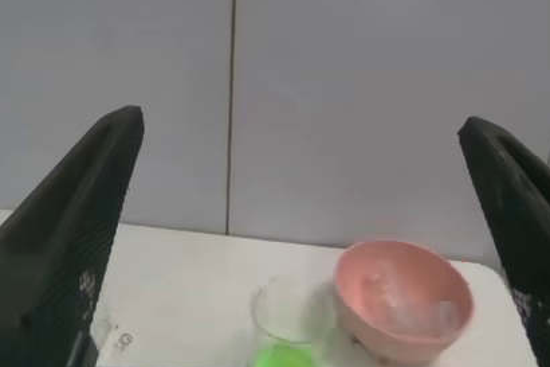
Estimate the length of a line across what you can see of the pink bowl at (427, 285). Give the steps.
Actual span ~ 14.8 cm
Edge pixels: (338, 301), (472, 301)
Span in the image = 472 - 338 = 134 px
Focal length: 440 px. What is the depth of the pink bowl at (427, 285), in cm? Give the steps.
Distance = focal length * actual span / span in the image = 440 * 14.8 / 134 = 48.6 cm
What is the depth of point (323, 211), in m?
0.604
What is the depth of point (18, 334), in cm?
6.2
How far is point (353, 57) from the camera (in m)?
0.501
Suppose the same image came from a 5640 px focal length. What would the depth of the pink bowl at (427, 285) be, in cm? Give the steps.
Distance = focal length * actual span / span in the image = 5640 * 14.8 / 134 = 622.9 cm
